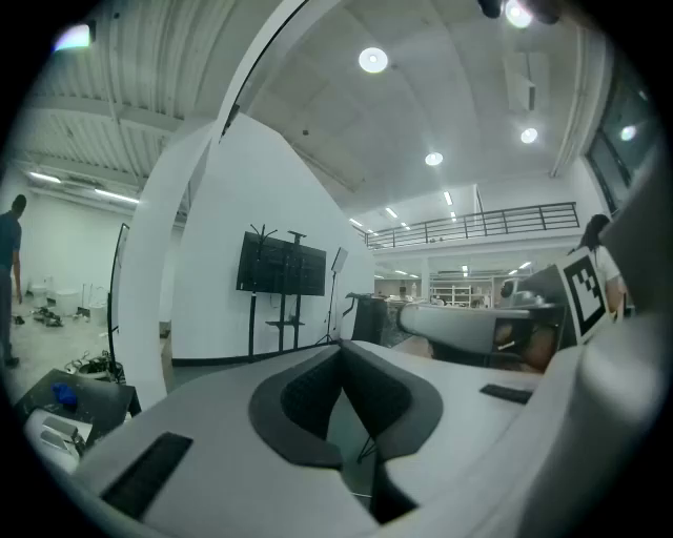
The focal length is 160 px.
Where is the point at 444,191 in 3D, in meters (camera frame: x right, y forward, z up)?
(4.105, 5.158, 2.893)

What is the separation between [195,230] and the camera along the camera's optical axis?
55.75 inches

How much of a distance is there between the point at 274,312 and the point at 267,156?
2344 millimetres

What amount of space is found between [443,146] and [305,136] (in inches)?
170.86

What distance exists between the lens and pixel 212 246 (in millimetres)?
1559

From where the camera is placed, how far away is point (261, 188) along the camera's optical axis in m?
1.978

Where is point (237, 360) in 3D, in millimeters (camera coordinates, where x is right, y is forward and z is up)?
(-1276, 1621, -1200)

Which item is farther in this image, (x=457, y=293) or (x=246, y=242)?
(x=457, y=293)

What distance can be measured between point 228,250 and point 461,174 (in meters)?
6.522

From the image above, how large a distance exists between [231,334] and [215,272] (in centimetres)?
78.2

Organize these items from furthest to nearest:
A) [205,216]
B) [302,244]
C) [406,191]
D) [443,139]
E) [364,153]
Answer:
[406,191]
[364,153]
[443,139]
[302,244]
[205,216]

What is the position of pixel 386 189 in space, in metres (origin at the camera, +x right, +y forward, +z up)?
(1.953, 5.954, 3.124)

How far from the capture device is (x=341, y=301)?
9.888ft

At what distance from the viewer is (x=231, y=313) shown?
1674mm

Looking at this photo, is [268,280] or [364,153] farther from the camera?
[364,153]

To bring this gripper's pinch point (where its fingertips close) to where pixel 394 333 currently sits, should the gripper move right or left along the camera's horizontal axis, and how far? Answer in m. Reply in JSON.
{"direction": "right", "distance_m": 0.712}

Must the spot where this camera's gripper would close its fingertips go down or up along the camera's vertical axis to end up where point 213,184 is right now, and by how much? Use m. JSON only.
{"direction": "up", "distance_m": 1.069}

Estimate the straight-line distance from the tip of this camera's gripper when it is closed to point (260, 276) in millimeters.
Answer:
1836

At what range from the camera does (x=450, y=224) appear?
455.9 cm

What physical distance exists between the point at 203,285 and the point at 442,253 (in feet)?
18.627

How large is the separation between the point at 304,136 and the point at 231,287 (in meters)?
5.297

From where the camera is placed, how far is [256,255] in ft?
5.067

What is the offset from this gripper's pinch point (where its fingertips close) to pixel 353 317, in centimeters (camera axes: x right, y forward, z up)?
(24.6, 243.5, -80.8)

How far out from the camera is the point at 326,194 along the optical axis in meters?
2.898

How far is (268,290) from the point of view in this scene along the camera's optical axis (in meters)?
1.766

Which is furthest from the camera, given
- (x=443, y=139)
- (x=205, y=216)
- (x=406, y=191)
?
(x=406, y=191)
